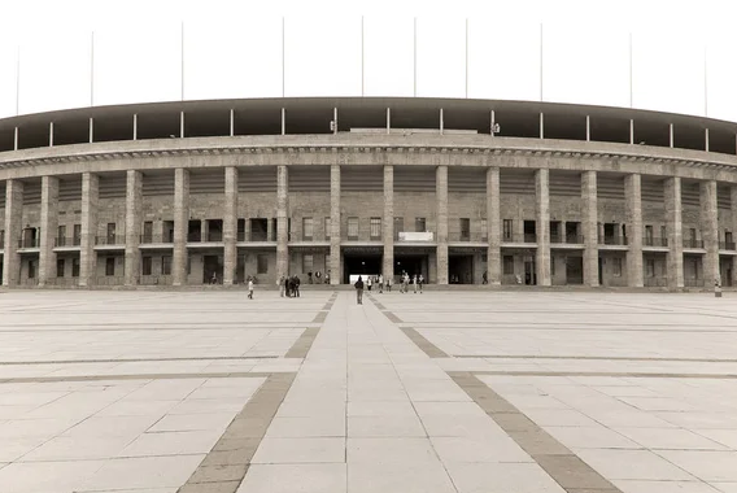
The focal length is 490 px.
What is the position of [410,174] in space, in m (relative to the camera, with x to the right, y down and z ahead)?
(3.99, -6.82, 46.53)

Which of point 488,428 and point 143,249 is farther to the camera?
point 143,249

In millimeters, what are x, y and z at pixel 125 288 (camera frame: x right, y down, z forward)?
(-22061, 3823, 44756)

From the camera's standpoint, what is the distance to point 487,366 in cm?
777

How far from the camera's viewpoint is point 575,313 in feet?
62.8

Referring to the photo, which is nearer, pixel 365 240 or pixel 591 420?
pixel 591 420

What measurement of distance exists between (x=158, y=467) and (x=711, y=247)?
5720 centimetres

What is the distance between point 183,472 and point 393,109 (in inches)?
1777

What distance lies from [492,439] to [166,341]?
8.41 metres

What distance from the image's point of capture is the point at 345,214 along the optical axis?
4619 centimetres

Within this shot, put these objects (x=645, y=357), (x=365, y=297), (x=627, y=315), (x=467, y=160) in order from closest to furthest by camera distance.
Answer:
(x=645, y=357) → (x=627, y=315) → (x=365, y=297) → (x=467, y=160)

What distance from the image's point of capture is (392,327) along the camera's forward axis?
522 inches

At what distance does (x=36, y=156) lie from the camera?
153 ft

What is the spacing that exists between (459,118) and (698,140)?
2832 centimetres

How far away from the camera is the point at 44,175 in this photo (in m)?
47.4

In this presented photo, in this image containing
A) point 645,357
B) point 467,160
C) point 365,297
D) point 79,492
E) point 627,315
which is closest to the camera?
point 79,492

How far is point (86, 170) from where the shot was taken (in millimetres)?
45925

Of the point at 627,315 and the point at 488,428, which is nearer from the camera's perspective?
the point at 488,428

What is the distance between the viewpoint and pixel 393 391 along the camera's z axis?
239 inches

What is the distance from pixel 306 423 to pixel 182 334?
8347mm

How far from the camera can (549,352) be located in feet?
30.4

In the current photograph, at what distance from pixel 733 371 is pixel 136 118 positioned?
50.9 m

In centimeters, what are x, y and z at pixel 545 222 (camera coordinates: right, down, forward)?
(1618, -219, 4479)
